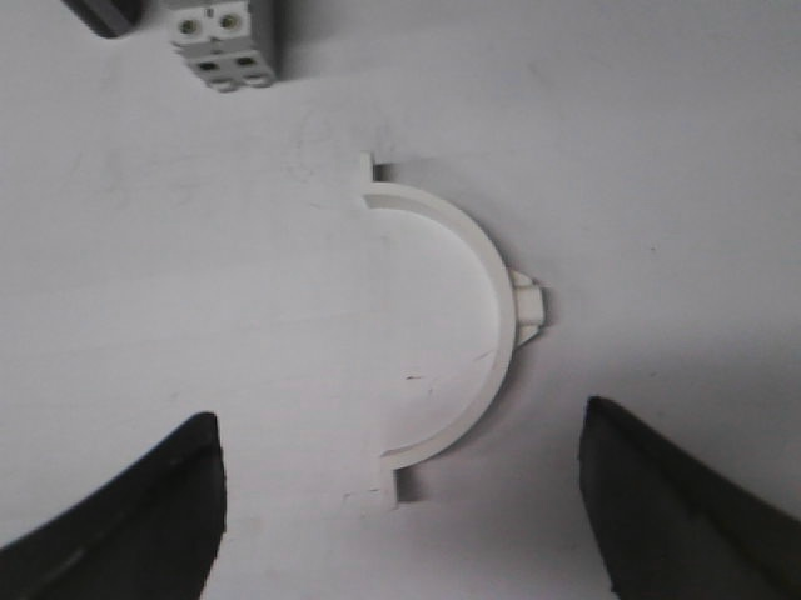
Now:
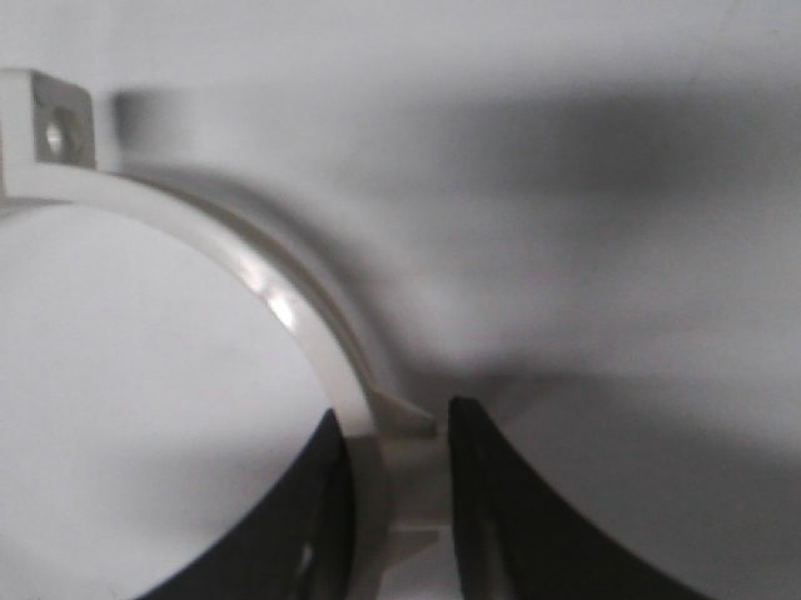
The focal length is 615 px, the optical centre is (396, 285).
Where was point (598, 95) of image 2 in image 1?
[28, 203]
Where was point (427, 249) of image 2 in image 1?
out of view
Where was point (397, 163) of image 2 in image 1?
out of view
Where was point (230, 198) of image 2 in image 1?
out of view
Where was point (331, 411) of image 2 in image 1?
on the gripper
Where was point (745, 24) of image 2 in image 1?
[80, 176]
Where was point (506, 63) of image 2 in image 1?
out of view
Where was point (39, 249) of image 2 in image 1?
out of view
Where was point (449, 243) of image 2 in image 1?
out of view
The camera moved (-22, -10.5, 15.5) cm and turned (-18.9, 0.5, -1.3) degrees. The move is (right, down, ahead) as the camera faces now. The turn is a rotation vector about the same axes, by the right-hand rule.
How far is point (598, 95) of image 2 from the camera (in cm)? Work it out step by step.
In image 1: (28, 203)
Lens distortion: small
Without the rotation = (28, 203) rotated by (18.9, -0.5, 1.3) degrees = (-16, -33)
Parallax in x = -16 - 598 = -614 px
Pixels from centre = -16 - 396 = -412 px
Depth = (focal length * move right - pixels from centre * move ahead) / parallax = (615 * (-22) - (-412) * 15.5) / (-614) = (-13530 - (-6386)) / (-614) = -7144 / (-614) = 11.6 cm
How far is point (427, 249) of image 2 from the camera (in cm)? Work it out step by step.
In image 1: out of view, so can't triangulate
Depth by eye ≈ 12.6 cm
